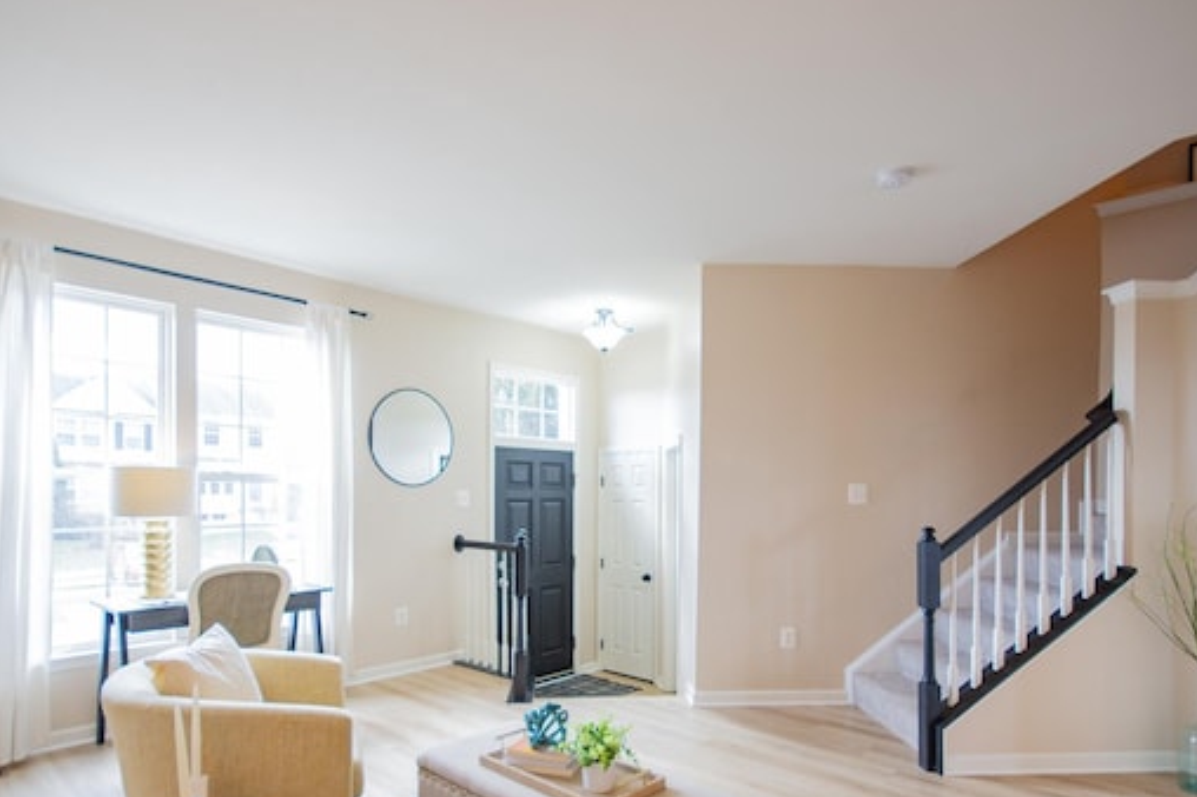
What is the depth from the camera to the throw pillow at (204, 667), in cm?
225.6
